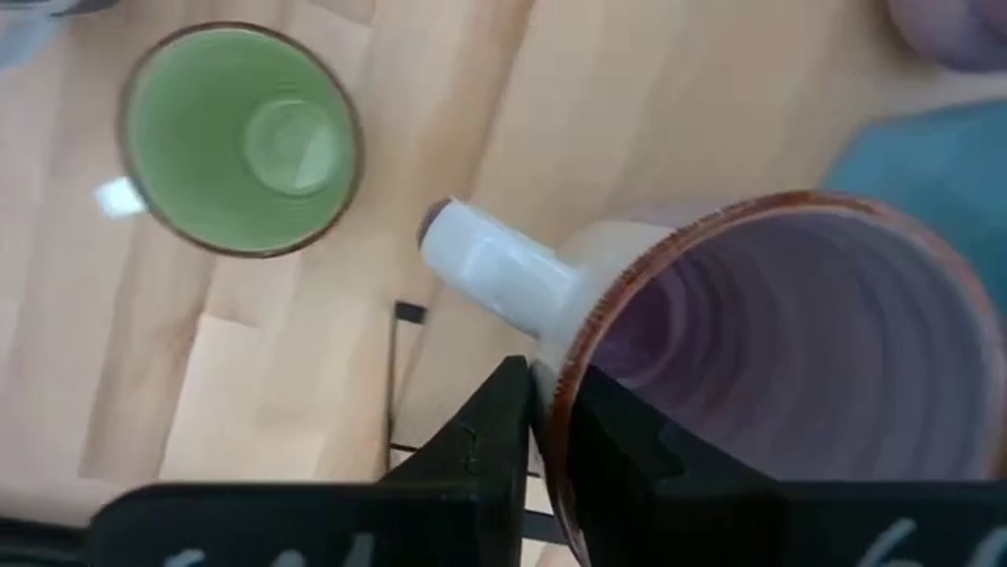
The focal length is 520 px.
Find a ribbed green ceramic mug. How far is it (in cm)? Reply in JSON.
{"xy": [239, 128], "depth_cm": 27.0}
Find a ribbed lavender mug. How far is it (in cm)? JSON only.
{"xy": [781, 312], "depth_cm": 12.4}
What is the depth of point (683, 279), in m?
0.14
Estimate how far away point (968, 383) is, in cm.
9.7
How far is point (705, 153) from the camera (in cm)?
18.2
